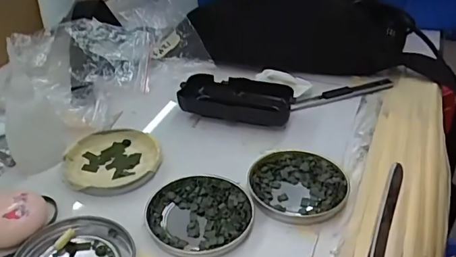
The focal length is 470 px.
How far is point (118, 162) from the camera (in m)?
0.398
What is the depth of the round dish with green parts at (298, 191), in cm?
37.9
